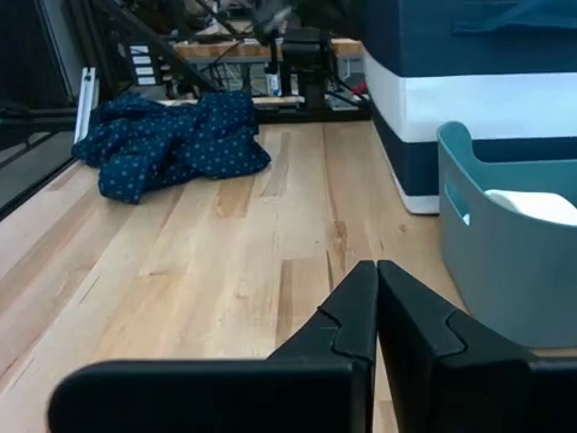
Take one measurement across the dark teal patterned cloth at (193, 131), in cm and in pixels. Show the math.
True size ~ 25.6 cm
Opposite edges: (83, 160), (255, 116)
Apparent size = sqrt((255 - 83)**2 + (160 - 116)**2) = 178 px
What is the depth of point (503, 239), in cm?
24.1
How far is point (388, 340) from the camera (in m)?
0.091
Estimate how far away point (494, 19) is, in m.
0.328
